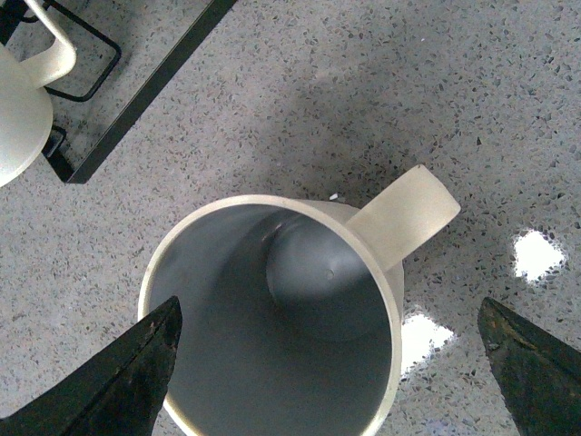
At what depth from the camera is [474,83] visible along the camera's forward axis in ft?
0.553

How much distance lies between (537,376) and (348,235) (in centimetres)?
5.2

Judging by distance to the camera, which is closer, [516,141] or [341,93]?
[516,141]

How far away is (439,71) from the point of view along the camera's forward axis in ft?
0.568

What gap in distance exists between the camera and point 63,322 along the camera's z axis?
10.44 inches

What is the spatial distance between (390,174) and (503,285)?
0.075m

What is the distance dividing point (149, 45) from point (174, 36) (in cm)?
1.9

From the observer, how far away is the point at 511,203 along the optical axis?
0.166 metres

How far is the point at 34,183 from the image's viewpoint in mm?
267

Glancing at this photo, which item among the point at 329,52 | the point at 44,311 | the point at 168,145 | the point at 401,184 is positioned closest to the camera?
the point at 401,184

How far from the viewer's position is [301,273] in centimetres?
20.1

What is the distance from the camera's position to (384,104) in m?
0.182

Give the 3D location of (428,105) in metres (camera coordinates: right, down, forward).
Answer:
(0.067, -0.057, 0.175)

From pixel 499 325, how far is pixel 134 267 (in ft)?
0.710

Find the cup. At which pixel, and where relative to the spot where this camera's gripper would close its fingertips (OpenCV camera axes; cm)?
(273, 301), offset (-1.8, 2.2, 10.4)

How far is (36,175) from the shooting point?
26.6 centimetres

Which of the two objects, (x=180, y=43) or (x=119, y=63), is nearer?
(x=180, y=43)

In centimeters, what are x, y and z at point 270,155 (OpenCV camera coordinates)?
(-1.1, -3.7, 20.4)
